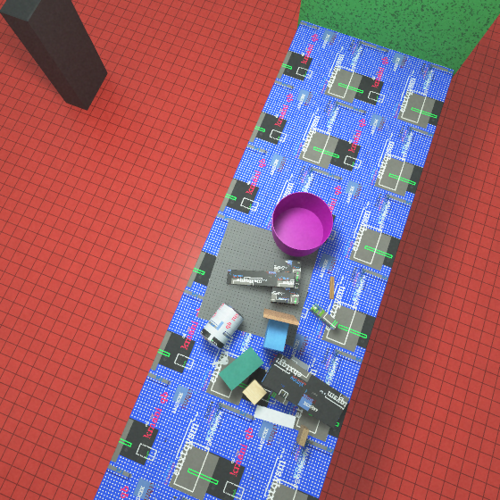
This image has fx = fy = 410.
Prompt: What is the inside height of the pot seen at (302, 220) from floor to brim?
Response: 4 inches

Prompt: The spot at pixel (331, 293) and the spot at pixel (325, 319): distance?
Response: 3 inches

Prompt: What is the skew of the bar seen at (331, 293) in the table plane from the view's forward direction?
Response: 4°

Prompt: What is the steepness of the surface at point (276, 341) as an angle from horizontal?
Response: 0°

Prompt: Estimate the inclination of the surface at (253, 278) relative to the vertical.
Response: 75°

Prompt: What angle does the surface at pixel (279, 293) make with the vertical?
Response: 90°

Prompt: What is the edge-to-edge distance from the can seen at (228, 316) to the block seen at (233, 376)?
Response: 2 inches

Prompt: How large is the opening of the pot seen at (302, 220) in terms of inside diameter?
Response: 6 inches

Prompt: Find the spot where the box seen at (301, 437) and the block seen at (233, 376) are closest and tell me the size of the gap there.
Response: 7 inches

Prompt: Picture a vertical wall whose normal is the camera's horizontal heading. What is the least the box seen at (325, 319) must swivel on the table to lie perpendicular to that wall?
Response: 49°

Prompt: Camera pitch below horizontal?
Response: 76°

